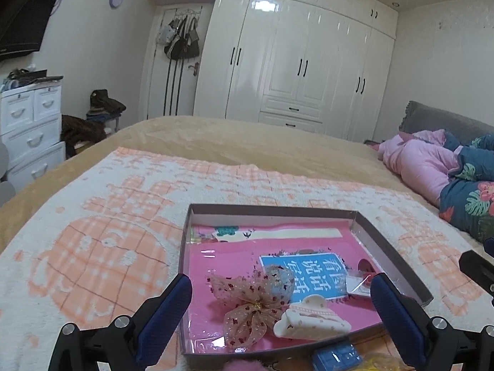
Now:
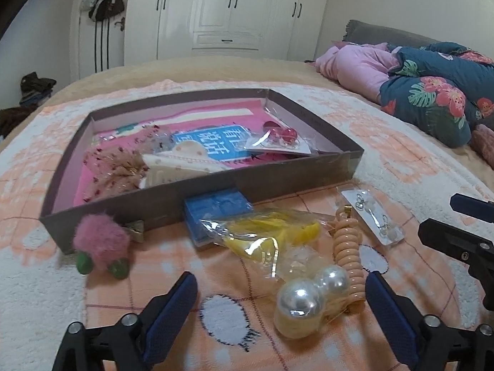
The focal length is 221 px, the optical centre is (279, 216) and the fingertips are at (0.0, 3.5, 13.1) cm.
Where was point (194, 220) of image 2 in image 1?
[326, 370]
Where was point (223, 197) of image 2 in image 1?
[342, 349]
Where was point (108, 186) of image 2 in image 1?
[244, 325]
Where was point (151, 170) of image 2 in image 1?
[293, 327]
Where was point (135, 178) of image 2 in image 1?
[266, 319]
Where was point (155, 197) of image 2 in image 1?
[295, 349]
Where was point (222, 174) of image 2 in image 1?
[345, 335]
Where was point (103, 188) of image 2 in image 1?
[241, 329]
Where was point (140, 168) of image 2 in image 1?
[266, 306]
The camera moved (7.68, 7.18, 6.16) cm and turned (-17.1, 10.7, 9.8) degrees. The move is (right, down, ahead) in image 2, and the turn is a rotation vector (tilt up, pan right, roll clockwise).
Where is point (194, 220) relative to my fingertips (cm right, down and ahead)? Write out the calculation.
Match in image 1: (326, 370)
Lens distortion: too large to triangulate
Depth ≈ 12.7 cm
Right of the camera ≈ -5.2 cm
Down from the camera ≈ 0.2 cm
From the fingertips = (right, down, depth) − fingertips = (-5.2, 0.2, 12.7) − (0.0, 3.5, 13.1) = (-5.2, -3.3, -0.4) cm
Would the fingertips close on that exact spot? no
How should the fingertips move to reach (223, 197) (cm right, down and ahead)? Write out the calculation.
Match in image 1: (342, 349)
Lens distortion: too large to triangulate
Depth ≈ 14.7 cm
Right of the camera = (x − centre x) × depth / focal length = (223 − 279) × 14.7 / 221 = -3.7 cm
Down from the camera = (y − centre y) × depth / focal length = (197 − 216) × 14.7 / 221 = -1.3 cm
From the fingertips = (right, down, depth) − fingertips = (-3.7, -1.3, 14.7) − (0.0, 3.5, 13.1) = (-3.7, -4.8, 1.6) cm
Would the fingertips close on that exact spot? no
